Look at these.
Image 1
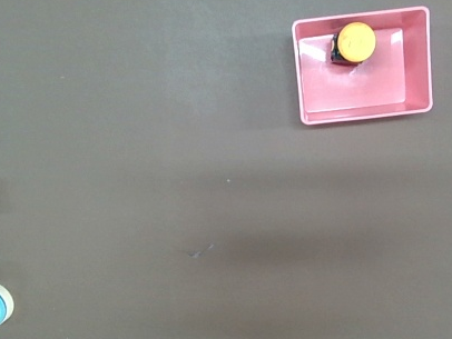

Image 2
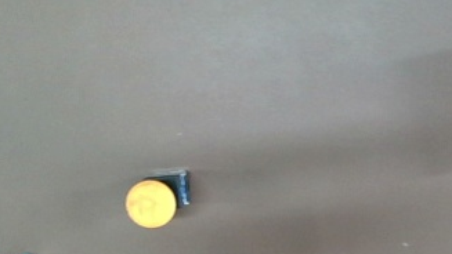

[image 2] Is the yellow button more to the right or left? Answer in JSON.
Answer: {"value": "left"}
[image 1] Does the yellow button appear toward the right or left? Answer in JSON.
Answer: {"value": "right"}
